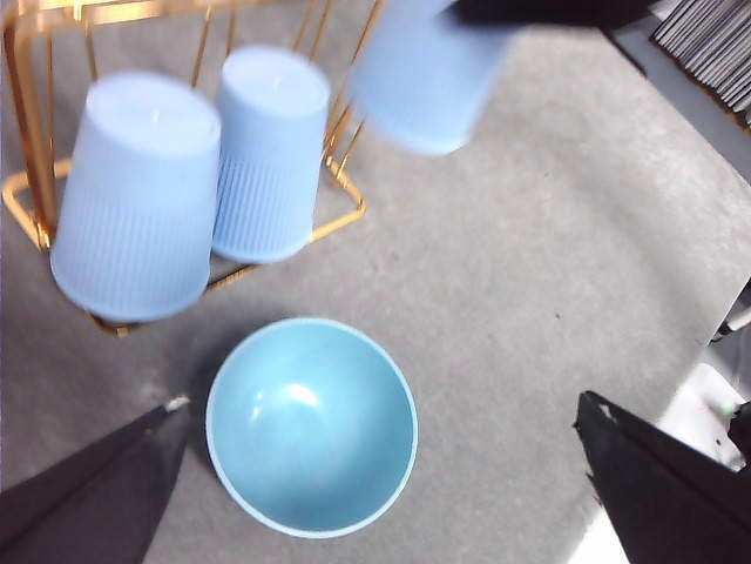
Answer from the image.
Operator: Which vertical edge of the frame is the closest one to the cup at pixel (132,249), right or left?
Robot: Left
Operator: If this photo were cropped to just its right half, would most of the cup at pixel (132,249) survive the crop?
Robot: No
